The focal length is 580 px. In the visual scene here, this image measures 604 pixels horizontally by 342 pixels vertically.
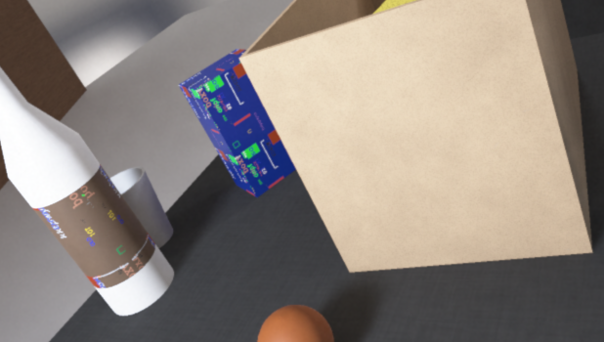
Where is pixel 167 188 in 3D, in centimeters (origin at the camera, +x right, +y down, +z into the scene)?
(-59.6, 7.5, 257.4)

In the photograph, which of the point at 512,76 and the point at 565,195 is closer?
the point at 512,76

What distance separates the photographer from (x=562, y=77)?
0.462 meters

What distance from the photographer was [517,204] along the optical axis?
0.421 m

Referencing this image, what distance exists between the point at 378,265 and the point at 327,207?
72mm

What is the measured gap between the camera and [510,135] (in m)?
0.390

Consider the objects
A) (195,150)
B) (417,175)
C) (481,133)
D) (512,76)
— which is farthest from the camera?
(195,150)

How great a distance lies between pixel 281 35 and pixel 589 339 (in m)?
0.316

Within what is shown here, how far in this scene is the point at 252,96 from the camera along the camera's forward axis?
26.89 inches

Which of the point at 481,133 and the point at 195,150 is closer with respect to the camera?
the point at 481,133

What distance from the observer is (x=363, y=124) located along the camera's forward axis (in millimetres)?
424

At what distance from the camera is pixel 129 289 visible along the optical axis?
0.607 m

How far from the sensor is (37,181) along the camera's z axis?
54.1cm

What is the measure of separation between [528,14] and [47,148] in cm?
42.9

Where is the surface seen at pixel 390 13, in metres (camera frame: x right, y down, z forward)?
(0.057, -0.101, 0.367)

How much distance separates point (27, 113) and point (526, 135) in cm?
43.6

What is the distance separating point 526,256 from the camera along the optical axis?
0.447m
